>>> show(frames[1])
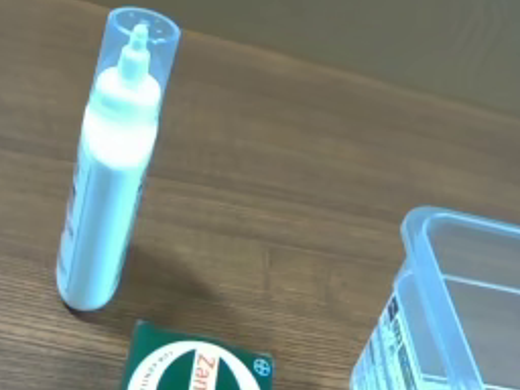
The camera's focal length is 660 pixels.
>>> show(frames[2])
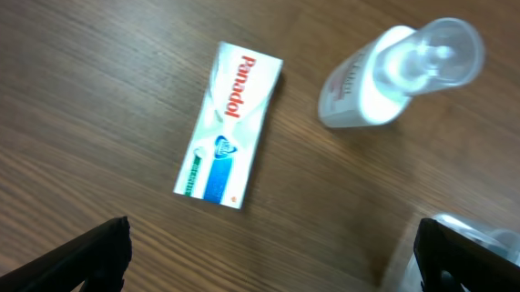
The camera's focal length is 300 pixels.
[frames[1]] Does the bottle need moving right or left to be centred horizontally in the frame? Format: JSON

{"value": "right"}

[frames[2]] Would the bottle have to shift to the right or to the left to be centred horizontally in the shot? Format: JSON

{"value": "left"}

